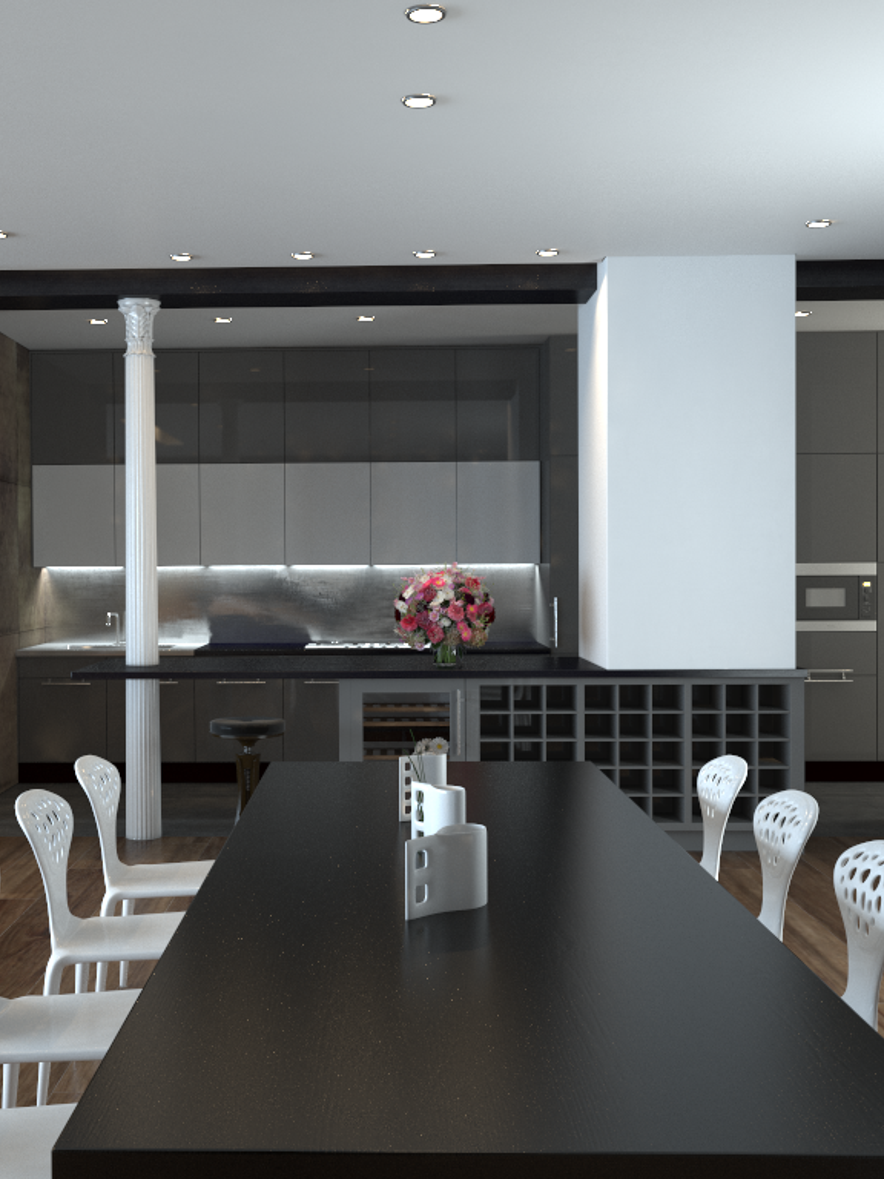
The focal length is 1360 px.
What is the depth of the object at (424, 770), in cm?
395.8
